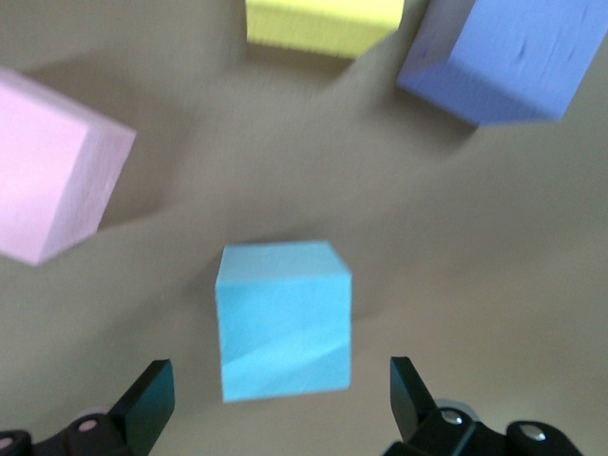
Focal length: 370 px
In the horizontal range covered by the light blue block near (281, 294) and the pink block near (64, 152), is the pink block near (64, 152) at the left or right end?
left

Which direction, right or left, should a viewer glance to move from the light blue block near (281, 294) over to the pink block near (64, 152) in this picture?
left

